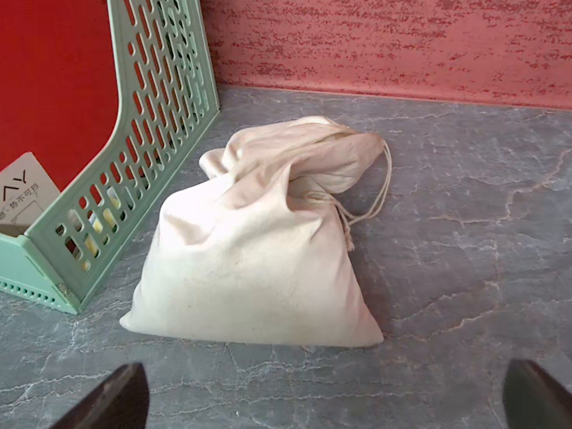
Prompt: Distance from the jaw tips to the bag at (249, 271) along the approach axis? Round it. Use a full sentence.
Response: The bag at (249, 271) lies ahead of the gripper tips, along the gripper axis, by 11cm.

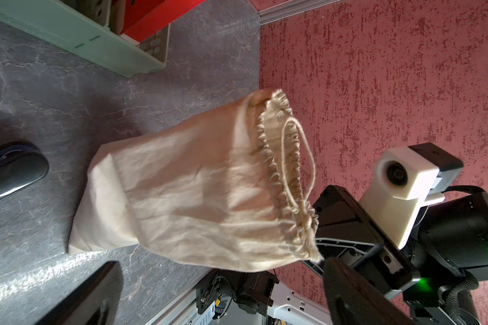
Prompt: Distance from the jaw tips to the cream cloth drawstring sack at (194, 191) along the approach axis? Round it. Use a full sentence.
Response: The cream cloth drawstring sack at (194, 191) lies ahead of the gripper tips, along the gripper axis, by 7cm.

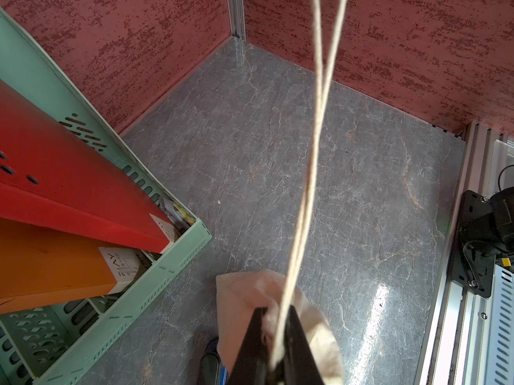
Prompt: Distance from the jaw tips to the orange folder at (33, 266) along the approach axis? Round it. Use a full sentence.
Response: The orange folder at (33, 266) lies ahead of the gripper tips, along the gripper axis, by 10cm.

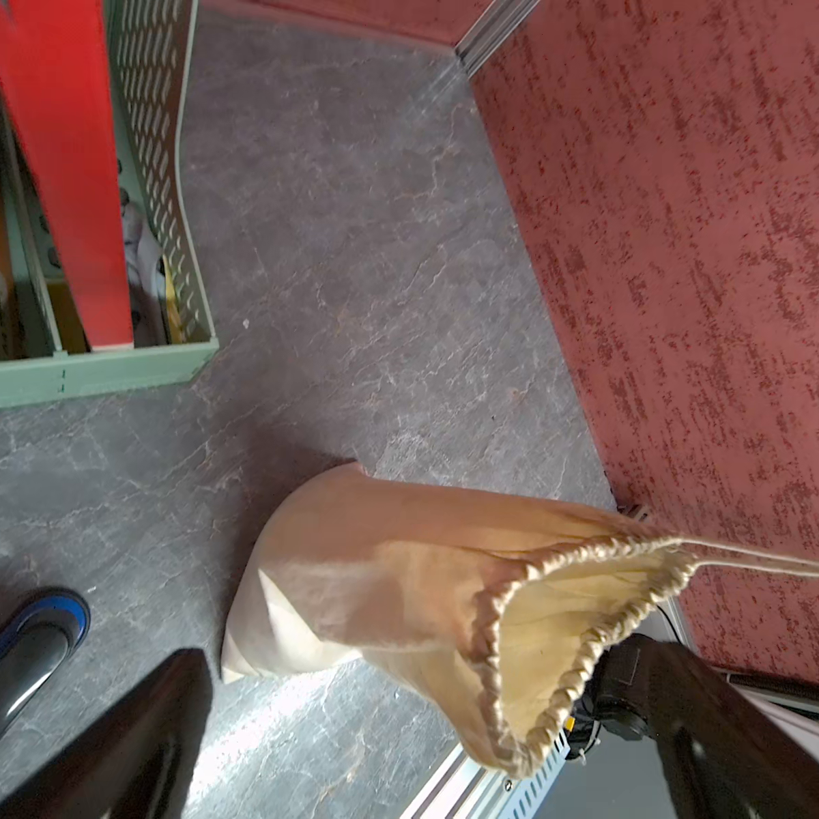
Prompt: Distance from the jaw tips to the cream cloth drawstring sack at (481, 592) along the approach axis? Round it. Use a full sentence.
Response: The cream cloth drawstring sack at (481, 592) lies ahead of the gripper tips, along the gripper axis, by 4cm.

